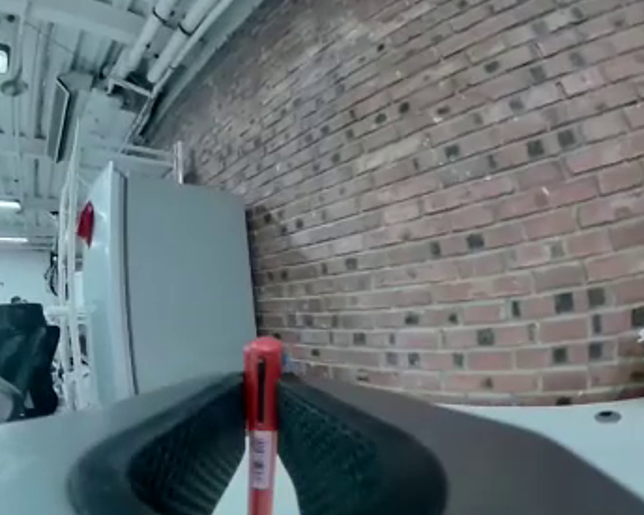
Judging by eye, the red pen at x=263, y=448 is 102 millimeters from the camera.
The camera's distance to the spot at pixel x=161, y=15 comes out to 1004 millimeters.
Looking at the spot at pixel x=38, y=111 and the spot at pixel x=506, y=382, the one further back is the spot at pixel x=38, y=111.
